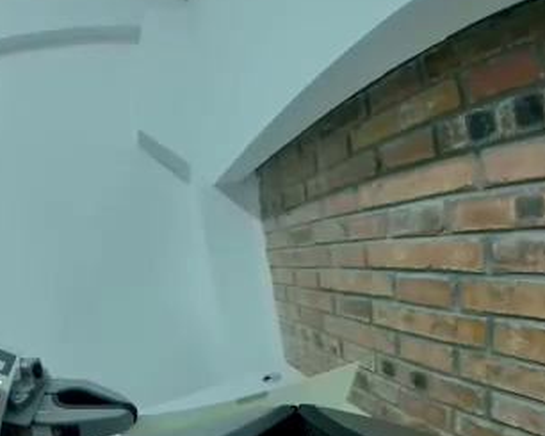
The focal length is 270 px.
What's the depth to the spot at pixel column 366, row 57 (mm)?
338 millimeters
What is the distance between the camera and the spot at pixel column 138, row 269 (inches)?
34.5 inches
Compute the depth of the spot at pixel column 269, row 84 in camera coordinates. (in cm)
49.1 centimeters
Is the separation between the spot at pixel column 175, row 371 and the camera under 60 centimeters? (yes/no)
no
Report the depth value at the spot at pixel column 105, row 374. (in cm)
76.9 centimeters
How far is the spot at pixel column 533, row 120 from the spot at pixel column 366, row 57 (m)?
0.226 meters
